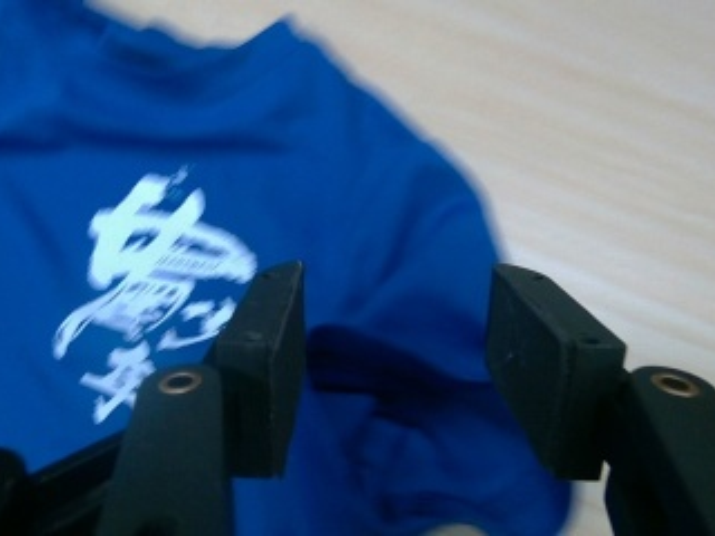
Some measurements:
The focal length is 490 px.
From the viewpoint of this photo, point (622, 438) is 3 inches away.
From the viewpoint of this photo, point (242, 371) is 3 inches away.
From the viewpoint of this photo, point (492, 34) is 9 inches away.
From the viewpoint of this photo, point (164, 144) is 8 inches away.
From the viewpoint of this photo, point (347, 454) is 6 inches away.
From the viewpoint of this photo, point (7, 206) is 7 inches away.
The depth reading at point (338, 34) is 9 inches.
